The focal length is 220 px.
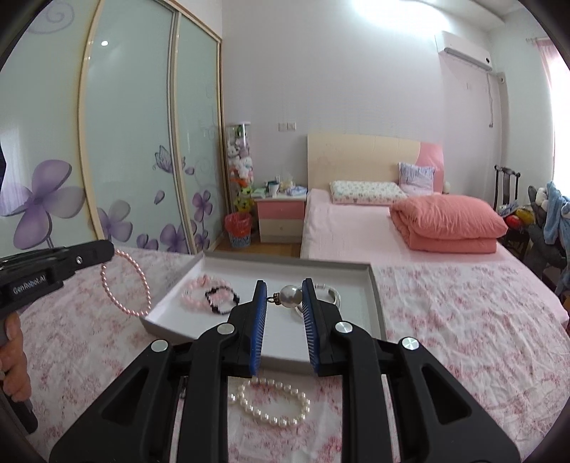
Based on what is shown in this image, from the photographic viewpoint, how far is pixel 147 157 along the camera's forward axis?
1.141 meters

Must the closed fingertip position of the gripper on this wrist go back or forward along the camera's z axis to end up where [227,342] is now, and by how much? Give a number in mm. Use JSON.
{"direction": "back", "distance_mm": 61}

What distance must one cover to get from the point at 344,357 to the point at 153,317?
321 mm

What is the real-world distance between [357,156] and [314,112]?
0.625 metres

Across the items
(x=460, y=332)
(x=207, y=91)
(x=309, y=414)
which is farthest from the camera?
(x=207, y=91)

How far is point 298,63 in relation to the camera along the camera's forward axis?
177.3cm

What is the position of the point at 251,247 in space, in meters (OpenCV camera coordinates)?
(-0.315, 0.155, 2.102)

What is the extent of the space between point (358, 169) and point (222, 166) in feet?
4.656

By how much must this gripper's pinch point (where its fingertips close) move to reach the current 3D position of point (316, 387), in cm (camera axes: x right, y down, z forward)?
(3.4, 13.5, 6.6)

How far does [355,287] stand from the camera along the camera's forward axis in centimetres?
35.5

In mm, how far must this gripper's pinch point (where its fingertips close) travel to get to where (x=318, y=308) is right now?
42

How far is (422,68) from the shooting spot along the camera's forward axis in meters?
1.543

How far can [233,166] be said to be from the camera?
2.078 metres

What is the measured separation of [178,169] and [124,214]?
1.944ft

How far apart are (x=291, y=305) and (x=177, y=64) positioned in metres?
1.877

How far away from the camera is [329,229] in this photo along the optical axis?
134.9cm

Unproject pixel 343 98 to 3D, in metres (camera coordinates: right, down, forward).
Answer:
(0.594, -1.330, 1.865)

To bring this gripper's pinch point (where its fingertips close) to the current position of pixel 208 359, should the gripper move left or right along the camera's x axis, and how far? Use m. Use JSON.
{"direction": "left", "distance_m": 0.025}

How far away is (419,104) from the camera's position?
5.675 ft

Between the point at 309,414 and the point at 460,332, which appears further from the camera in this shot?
the point at 460,332

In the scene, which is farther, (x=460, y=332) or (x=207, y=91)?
(x=207, y=91)

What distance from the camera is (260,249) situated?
2.059 metres

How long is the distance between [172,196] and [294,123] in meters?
1.370

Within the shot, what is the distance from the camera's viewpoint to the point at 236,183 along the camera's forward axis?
216.4 centimetres

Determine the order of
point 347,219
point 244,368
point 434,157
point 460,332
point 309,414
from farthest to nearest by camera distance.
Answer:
1. point 434,157
2. point 347,219
3. point 460,332
4. point 309,414
5. point 244,368

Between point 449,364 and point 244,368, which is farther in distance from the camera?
point 449,364

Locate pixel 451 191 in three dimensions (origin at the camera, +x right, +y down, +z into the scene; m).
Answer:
(1.980, -0.471, 2.016)
